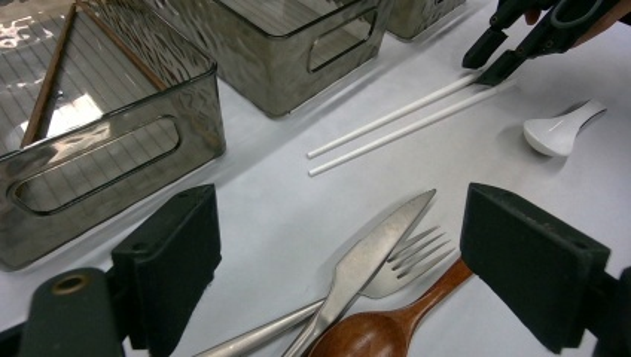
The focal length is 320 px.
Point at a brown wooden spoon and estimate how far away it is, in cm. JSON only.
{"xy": [374, 333], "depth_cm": 17.3}
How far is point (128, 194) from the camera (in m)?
0.200
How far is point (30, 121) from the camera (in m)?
0.235
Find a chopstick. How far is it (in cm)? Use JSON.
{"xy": [485, 94], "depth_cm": 31.8}
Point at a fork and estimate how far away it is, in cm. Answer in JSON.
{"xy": [402, 268], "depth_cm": 20.9}
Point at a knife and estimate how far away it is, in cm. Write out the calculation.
Location: (362, 261)
Edge pixels: (343, 259), (368, 280)
Size in the image = sqrt((368 - 343)^2 + (280 - 259)^2) = 33 px
Physical size: about 2.0 cm
Distance = focal length * physical size / size in the image = 320 * 2.0 / 33 = 19.4 cm
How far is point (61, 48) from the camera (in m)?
0.285
